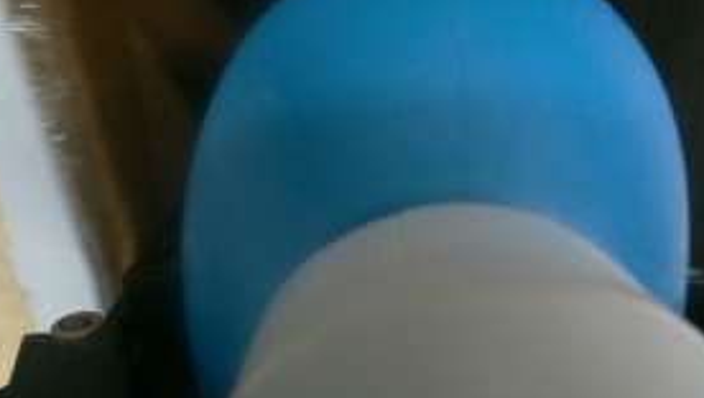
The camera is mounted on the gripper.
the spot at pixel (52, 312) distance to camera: 10.2 in
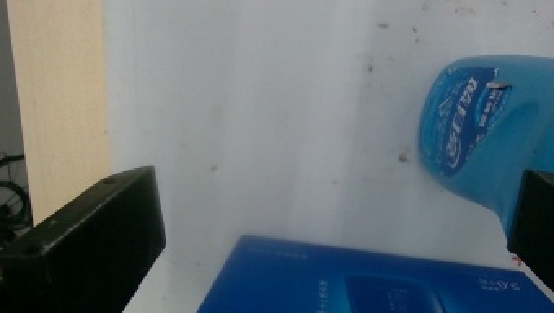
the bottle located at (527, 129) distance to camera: 5.1 in
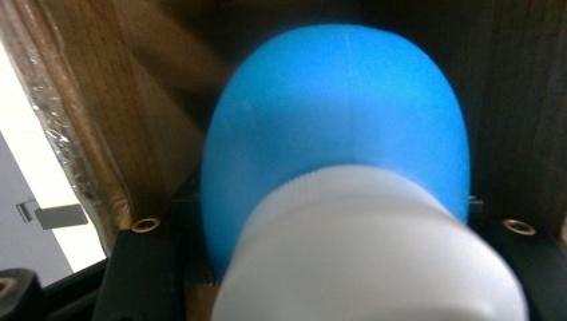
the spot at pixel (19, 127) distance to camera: 8.9 in
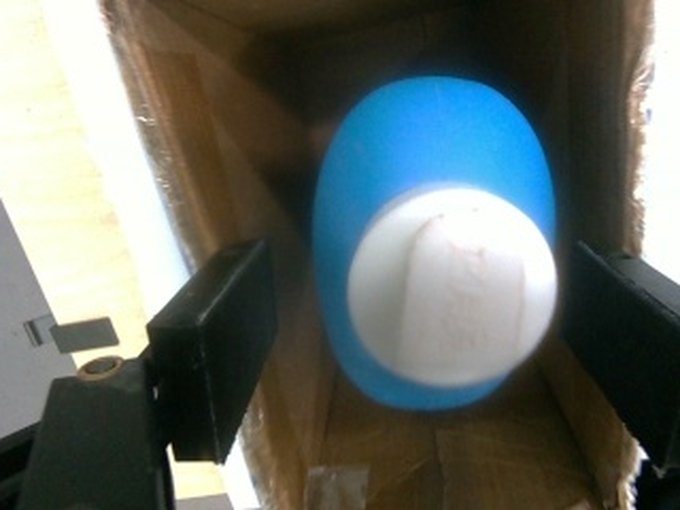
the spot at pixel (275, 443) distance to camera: 4.9 in
